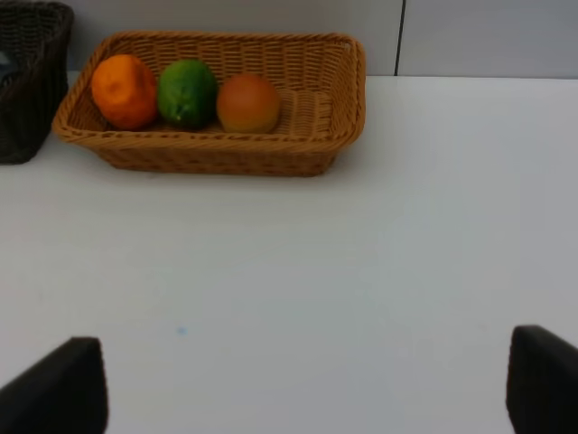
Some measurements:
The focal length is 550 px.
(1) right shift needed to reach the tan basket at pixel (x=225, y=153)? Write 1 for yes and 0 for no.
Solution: 0
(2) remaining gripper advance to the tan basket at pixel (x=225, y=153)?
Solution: Approx. 39.8cm.
